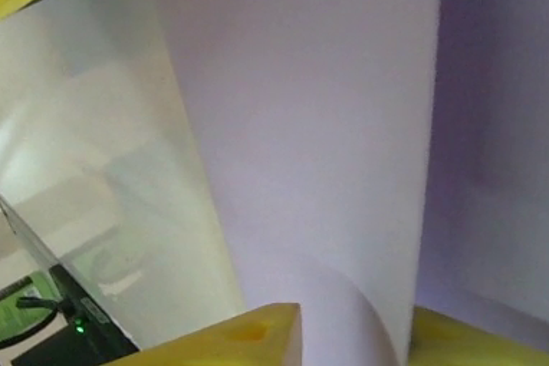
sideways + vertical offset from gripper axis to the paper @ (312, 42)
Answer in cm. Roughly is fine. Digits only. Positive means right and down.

[-1, -4]

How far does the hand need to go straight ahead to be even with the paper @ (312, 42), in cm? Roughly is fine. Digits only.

2

